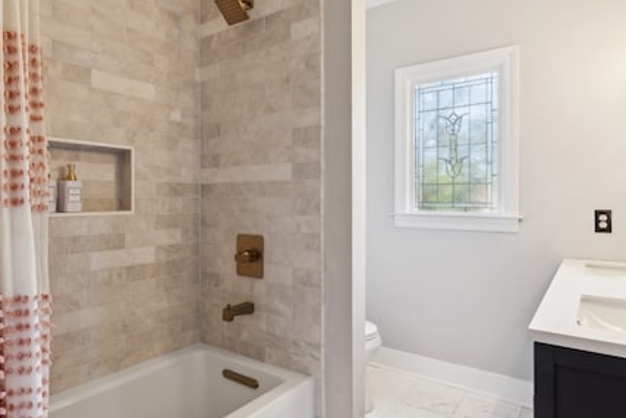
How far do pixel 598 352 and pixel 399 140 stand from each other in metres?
1.88

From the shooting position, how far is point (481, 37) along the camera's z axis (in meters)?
2.48

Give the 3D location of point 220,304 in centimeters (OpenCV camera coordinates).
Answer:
(-46, 47, 196)

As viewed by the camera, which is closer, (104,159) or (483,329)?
(104,159)

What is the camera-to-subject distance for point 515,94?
2386 mm

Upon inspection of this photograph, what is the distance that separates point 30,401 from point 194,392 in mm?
1077

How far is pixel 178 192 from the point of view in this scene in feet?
6.32

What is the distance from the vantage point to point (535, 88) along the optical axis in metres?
2.34

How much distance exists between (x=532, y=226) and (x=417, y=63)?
4.15 feet

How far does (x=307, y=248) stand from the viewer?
1678mm

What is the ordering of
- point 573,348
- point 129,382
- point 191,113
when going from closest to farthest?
point 573,348 → point 129,382 → point 191,113

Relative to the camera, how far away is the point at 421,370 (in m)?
2.73

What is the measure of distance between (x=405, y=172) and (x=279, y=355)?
5.16 feet

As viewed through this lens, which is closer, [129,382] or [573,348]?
[573,348]

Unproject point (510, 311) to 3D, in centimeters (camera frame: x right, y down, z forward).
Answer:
(117, 61, 243)

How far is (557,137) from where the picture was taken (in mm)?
2289

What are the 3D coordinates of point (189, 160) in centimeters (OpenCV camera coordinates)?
(-61, -24, 198)

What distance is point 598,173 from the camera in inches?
86.3

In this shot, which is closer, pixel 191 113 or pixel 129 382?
pixel 129 382

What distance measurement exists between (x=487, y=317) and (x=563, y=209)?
0.77m

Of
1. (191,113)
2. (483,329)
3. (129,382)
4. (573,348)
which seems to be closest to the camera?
(573,348)

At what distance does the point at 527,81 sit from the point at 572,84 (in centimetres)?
22

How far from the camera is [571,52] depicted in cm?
225
